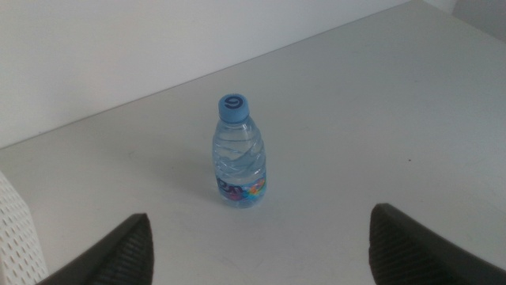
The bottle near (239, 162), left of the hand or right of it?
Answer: Left for the bottle near (239, 162).
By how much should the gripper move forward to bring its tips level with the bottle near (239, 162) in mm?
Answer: The bottle near (239, 162): 274 mm.
